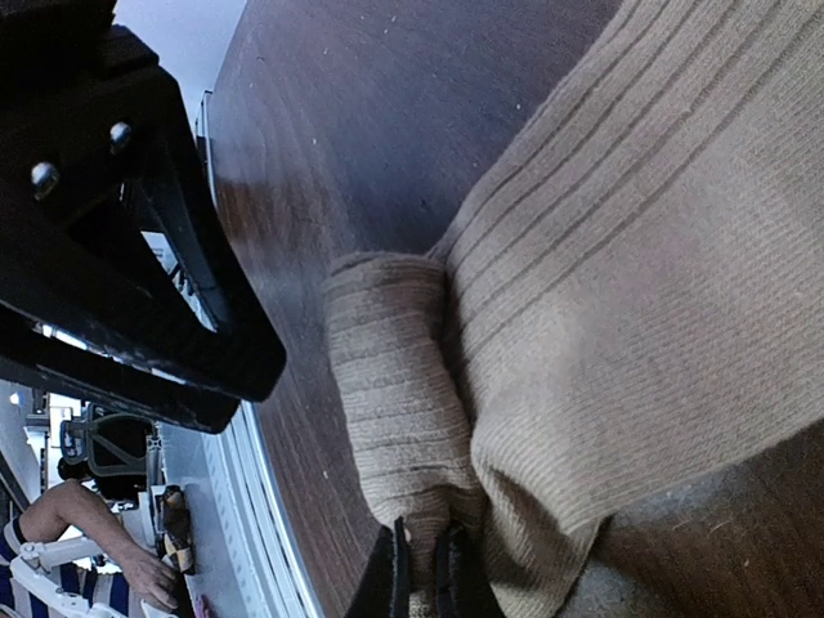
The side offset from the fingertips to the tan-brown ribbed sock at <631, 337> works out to 30 millimetres to the right.
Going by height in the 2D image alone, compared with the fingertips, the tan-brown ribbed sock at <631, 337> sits higher.
